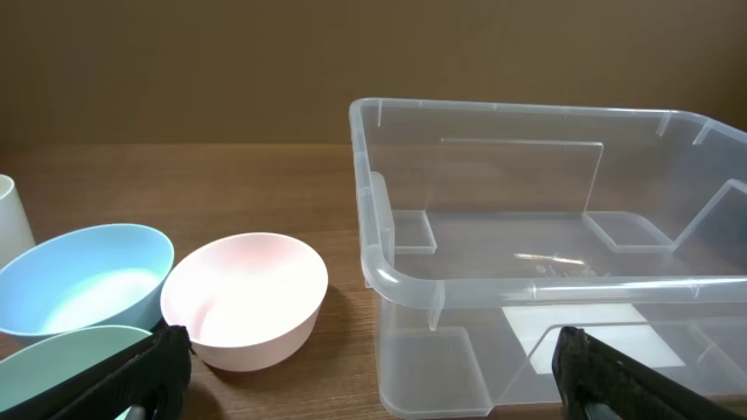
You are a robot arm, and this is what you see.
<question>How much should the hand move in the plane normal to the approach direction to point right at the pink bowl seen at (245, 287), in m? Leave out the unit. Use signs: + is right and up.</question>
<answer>[-0.112, -0.133]</answer>
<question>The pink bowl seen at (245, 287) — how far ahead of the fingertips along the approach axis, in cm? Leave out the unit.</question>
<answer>19.6</answer>
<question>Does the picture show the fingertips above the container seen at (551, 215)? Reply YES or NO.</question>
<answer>NO.</answer>
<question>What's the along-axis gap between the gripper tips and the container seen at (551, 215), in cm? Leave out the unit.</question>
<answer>34.2</answer>
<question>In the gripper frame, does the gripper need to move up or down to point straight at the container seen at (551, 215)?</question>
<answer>down</answer>
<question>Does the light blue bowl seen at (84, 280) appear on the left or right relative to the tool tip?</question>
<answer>left</answer>
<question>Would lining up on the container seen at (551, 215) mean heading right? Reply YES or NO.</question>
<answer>YES.</answer>
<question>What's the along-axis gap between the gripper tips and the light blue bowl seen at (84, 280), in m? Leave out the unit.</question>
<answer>0.196</answer>
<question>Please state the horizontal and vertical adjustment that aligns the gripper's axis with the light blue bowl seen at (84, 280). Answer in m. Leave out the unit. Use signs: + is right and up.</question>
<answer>[-0.253, -0.126]</answer>
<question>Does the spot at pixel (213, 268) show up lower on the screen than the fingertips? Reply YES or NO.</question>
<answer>NO.</answer>
